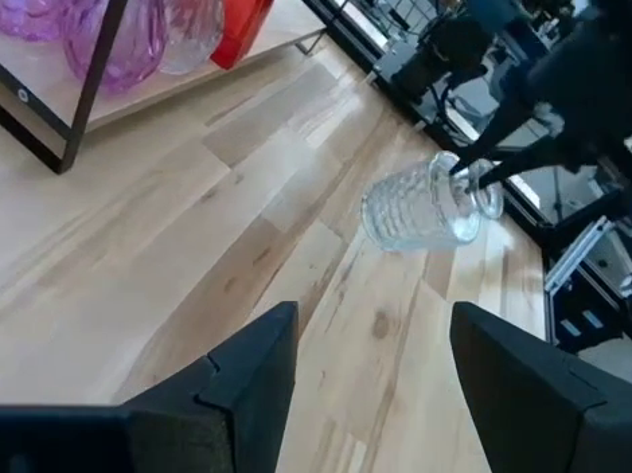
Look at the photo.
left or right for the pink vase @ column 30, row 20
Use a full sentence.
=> Relative to the gripper, the pink vase @ column 30, row 20 is on the left.
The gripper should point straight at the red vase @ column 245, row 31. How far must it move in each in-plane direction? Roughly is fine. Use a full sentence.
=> To aim the arm at the red vase @ column 245, row 31, jog it 0.09 metres left and 0.10 metres up.
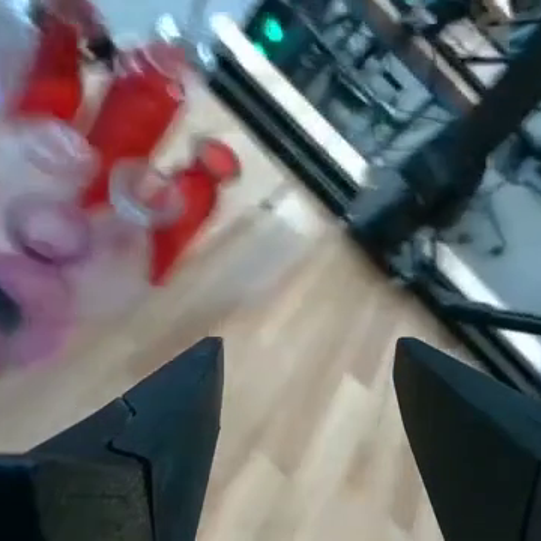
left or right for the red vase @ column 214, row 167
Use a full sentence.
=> Relative to the gripper, the red vase @ column 214, row 167 is on the left.
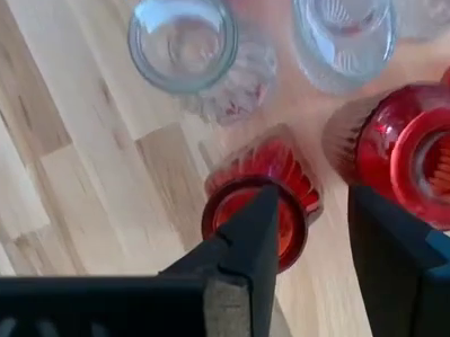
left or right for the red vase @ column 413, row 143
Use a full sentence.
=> Relative to the gripper, the red vase @ column 413, row 143 is on the right.
